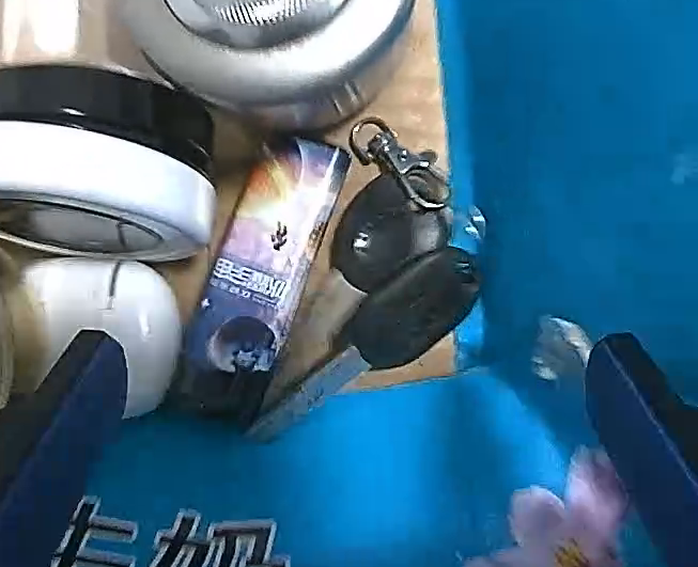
1. The spot at x=427, y=50 closer than 30 cm to the lens?
Yep.
2. Find any keys. Give the pixel, then the depth in cm.
x=398, y=260, 16.7 cm
3. Where along the depth axis is the spot at x=694, y=349, counting from the camera? I need it in cm.
10.6 cm.
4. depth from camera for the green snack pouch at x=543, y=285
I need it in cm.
No green snack pouch in view, so I can't say.
